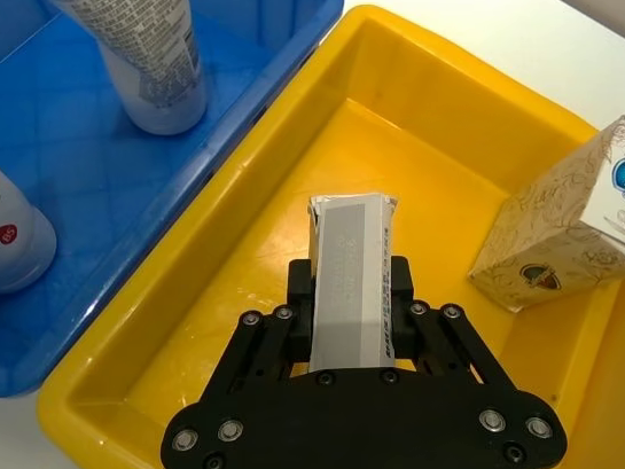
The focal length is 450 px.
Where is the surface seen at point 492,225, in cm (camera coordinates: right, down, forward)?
(11.3, -0.6, 27.8)

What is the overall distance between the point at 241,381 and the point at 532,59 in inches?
13.02

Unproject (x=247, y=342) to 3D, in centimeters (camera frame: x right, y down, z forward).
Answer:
(-2.1, 3.4, 14.5)

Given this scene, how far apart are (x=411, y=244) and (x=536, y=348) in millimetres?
88

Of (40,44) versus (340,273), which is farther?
(40,44)

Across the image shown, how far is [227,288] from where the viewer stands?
25.2cm

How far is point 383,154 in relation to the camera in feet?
0.945

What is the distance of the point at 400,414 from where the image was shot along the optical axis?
10.9 cm

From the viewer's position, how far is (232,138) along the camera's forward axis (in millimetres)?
206

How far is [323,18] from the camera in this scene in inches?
9.11

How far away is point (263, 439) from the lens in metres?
0.106

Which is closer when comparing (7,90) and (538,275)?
(538,275)

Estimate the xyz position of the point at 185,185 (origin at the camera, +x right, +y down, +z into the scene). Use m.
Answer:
(-0.054, -0.021, 0.195)

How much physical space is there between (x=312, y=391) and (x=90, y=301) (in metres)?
0.104

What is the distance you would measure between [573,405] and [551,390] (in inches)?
0.40

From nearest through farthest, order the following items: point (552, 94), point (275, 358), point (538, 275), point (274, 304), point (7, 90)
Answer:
point (275, 358) < point (538, 275) < point (274, 304) < point (7, 90) < point (552, 94)

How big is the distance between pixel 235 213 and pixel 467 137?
144 mm

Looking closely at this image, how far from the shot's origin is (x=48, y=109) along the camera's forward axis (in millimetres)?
278

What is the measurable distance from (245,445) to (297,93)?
0.532ft

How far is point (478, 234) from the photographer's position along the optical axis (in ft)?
0.904

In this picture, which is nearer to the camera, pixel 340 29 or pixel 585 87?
pixel 340 29

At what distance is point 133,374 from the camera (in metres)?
0.218

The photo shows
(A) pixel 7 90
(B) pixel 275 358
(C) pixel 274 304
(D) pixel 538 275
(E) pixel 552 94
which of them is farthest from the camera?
(E) pixel 552 94
